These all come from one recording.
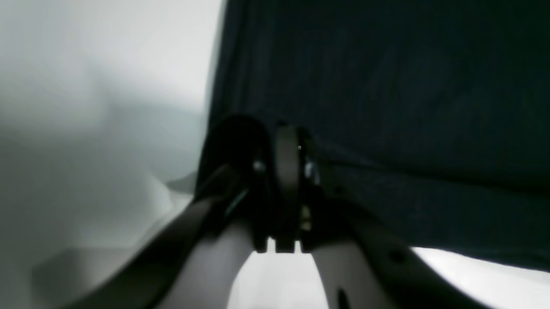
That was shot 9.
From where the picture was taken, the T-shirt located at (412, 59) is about 21 centimeters away.
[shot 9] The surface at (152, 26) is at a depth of 18 centimeters.
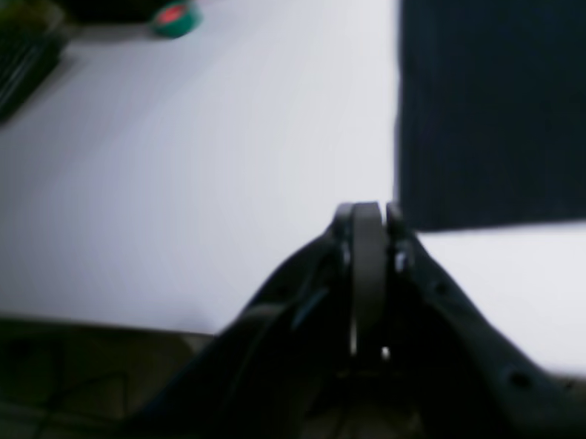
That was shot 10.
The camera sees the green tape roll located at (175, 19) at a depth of 51 centimeters.
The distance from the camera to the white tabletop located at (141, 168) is 39 centimeters.
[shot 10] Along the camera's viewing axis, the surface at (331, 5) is 44 centimeters out.
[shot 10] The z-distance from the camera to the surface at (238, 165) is 35 centimeters.
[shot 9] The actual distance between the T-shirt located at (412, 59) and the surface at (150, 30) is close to 18 centimeters.
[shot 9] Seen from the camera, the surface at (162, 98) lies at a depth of 18 centimeters.
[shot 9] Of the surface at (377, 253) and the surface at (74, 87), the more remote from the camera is the surface at (74, 87).
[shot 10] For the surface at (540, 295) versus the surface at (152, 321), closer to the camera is the surface at (540, 295).
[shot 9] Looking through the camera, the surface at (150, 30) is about 18 centimeters away.
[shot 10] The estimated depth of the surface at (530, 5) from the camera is 33 centimeters.
